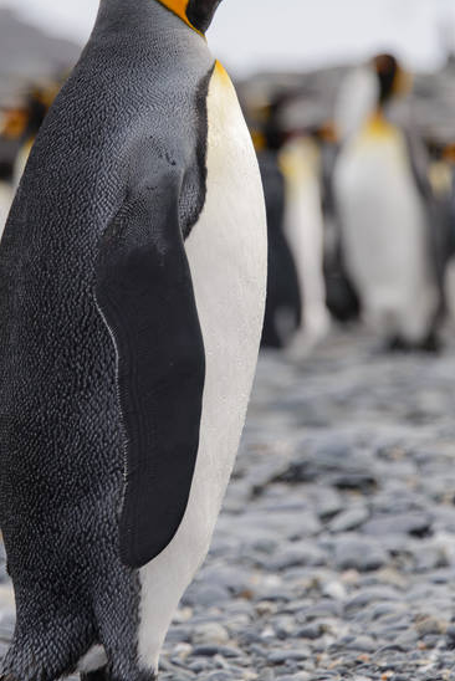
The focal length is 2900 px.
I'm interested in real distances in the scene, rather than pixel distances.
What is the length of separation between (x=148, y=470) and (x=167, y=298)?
300 mm

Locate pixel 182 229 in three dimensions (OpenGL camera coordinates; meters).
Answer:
(-0.08, 0.20, -5.25)

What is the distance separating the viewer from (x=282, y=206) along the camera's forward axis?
18588 mm

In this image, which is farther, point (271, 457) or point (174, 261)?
point (271, 457)

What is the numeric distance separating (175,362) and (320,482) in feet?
17.3

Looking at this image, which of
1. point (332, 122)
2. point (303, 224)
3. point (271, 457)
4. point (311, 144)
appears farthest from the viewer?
point (332, 122)

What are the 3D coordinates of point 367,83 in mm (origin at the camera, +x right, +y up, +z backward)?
(1578, 2895, -32652)

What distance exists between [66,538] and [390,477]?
4.95m

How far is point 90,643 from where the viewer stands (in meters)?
5.29

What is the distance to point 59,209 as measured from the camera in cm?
533

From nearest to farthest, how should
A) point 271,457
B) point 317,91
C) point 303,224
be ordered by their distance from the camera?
1. point 271,457
2. point 303,224
3. point 317,91

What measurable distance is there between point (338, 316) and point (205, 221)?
1948 centimetres

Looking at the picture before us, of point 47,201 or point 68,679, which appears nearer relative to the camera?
point 47,201

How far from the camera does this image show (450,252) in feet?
69.6

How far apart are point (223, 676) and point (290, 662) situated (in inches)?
7.4

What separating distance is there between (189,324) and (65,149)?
0.63 meters

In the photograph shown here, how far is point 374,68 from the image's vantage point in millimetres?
19086

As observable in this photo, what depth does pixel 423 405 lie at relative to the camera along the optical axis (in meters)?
14.1

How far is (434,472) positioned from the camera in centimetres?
1022

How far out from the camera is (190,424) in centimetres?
497

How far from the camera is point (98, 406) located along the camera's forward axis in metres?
5.19

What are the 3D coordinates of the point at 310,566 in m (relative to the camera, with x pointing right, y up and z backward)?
(0.23, -0.64, -8.23)

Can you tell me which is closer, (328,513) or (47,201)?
(47,201)
